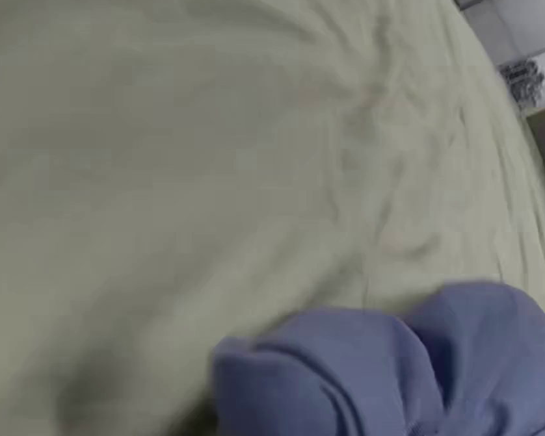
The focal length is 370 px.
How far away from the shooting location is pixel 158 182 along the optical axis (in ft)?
0.35

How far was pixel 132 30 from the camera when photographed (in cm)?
11.9

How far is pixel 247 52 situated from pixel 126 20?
0.06 meters

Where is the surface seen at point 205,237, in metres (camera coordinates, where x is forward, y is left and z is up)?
(0.111, 0.020, -0.005)

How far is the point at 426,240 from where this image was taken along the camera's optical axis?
210mm

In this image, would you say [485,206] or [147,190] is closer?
[147,190]

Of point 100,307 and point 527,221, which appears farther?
point 527,221

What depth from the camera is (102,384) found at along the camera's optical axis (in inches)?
2.98

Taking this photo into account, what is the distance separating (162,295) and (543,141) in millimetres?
1620

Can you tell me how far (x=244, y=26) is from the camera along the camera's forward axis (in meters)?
0.16

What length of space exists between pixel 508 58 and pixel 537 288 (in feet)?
9.70

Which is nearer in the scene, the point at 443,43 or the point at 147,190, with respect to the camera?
the point at 147,190

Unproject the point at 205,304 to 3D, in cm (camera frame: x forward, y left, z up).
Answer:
(10.2, 1.9, -2.3)

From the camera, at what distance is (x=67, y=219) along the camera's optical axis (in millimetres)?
85

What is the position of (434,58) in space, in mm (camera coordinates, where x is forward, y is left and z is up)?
(400, -184, 204)

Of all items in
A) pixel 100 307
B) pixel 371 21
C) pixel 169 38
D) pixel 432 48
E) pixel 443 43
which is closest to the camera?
pixel 100 307

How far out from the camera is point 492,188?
377 millimetres

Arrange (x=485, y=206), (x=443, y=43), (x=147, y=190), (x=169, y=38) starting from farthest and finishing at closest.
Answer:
(x=443, y=43)
(x=485, y=206)
(x=169, y=38)
(x=147, y=190)

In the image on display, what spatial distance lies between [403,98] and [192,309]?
238 mm

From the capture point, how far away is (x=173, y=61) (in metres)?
0.13

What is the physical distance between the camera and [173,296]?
97 mm

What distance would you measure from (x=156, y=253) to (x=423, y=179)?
7.80 inches

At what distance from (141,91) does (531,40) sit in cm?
337.6
